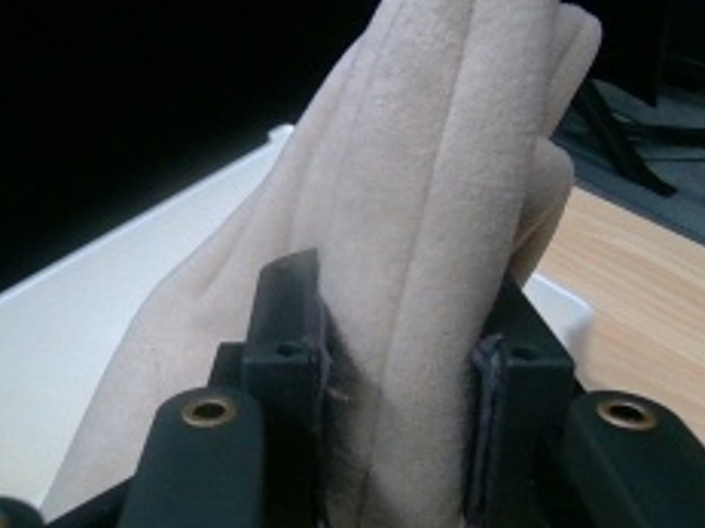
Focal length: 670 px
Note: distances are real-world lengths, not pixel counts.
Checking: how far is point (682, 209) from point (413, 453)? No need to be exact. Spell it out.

one hundred forty-four centimetres

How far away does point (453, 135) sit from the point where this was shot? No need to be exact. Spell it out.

eight centimetres

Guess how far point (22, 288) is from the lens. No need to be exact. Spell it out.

thirty-three centimetres

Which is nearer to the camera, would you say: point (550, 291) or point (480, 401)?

point (480, 401)

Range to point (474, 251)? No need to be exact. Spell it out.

eight centimetres

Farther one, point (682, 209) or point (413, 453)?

point (682, 209)

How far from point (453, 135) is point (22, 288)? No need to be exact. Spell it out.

thirty-one centimetres

